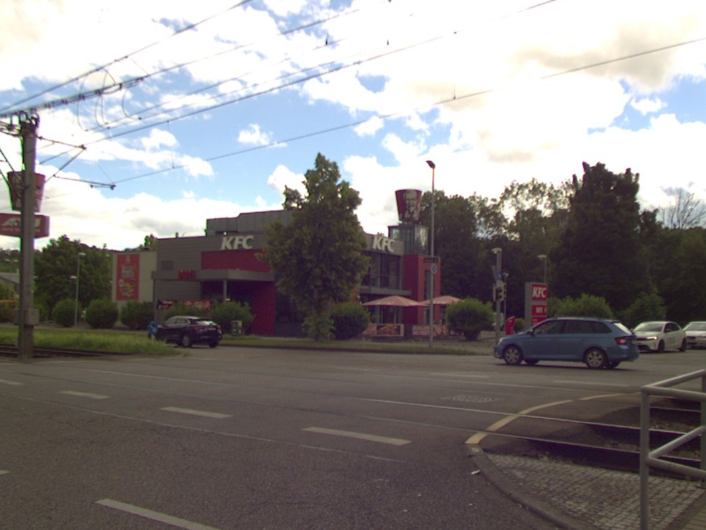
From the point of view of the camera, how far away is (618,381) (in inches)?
562

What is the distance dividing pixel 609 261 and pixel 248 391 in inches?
1816

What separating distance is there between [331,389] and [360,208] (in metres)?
23.9

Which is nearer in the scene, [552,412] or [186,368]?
[552,412]

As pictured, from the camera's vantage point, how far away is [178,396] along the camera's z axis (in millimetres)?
11561

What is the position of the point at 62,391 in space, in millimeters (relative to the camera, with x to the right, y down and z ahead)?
(-5368, 2278, 12466)

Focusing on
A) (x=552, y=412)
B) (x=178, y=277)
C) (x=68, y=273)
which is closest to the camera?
(x=552, y=412)

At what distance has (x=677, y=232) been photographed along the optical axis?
69715mm

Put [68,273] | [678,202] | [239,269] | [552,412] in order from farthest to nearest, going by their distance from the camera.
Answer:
[678,202]
[68,273]
[239,269]
[552,412]

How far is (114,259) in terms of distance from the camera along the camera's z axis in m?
62.6

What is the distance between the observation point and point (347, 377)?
15.1 m

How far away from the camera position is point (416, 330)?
46.5m

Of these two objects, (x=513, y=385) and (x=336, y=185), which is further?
(x=336, y=185)

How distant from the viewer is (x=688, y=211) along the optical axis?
77993 millimetres

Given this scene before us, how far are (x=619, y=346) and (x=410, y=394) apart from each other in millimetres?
9292

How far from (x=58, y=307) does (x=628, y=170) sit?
54752 mm

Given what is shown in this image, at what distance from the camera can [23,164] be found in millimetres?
21713

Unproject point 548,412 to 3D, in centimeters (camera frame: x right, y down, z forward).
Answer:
(273, 199, 924)

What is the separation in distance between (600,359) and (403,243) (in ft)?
127

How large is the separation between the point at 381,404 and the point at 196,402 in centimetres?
297

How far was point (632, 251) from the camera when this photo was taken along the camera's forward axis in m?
52.5

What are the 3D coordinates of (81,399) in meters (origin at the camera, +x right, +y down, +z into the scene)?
(-4.49, 2.17, 11.15)

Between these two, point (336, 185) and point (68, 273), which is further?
point (68, 273)
